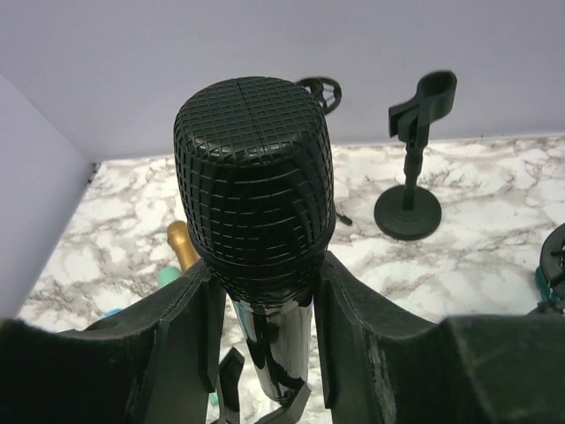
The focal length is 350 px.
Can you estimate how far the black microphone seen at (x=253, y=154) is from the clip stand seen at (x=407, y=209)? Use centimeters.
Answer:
54.4
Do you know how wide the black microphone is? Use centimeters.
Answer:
4.1
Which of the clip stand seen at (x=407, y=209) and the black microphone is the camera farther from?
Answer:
clip stand
